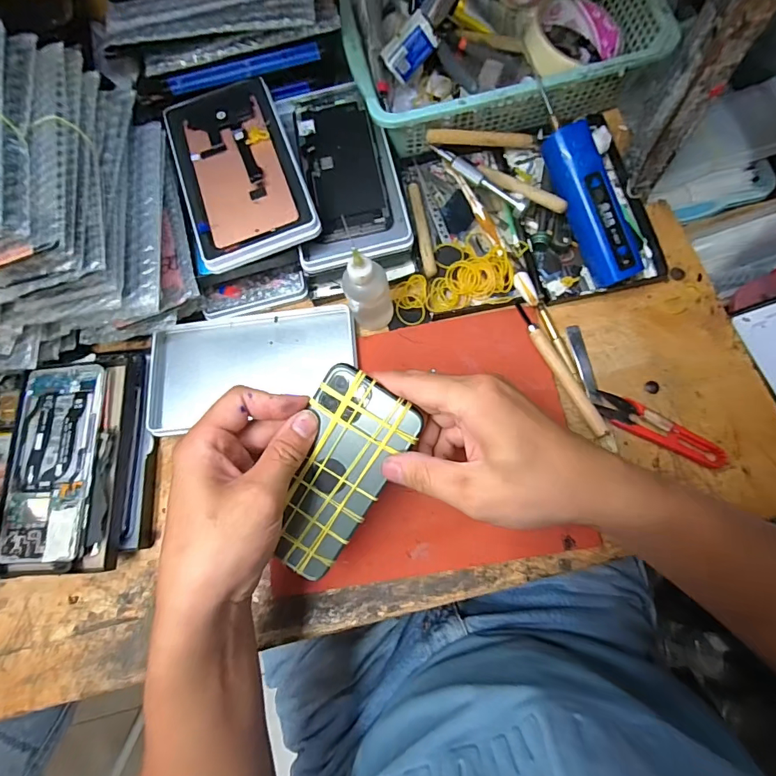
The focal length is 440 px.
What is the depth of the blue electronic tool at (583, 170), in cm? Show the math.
Opposite edges: (538, 78), (623, 283)
Real size across the view ≈ 18.2 cm
Size in the image = √((623 − 538)² + (283 − 78)²) = 222 px
Depth = focal length × real size ÷ size in the image = 440 × 18.2 ÷ 222 = 36.1 cm
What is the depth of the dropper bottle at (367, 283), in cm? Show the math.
Opposite edges: (353, 245), (370, 331)
Real size across the view ≈ 6.9 cm
Size in the image = √((370 − 353)² + (331 − 245)²) = 88 px
Depth = focal length × real size ÷ size in the image = 440 × 6.9 ÷ 88 = 34.5 cm
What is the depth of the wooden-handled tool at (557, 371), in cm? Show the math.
Opposite edges: (515, 305), (606, 437)
Real size across the view ≈ 13.3 cm
Size in the image = √((606 − 515)² + (437 − 305)²) = 160 px
Depth = focal length × real size ÷ size in the image = 440 × 13.3 ÷ 160 = 36.6 cm
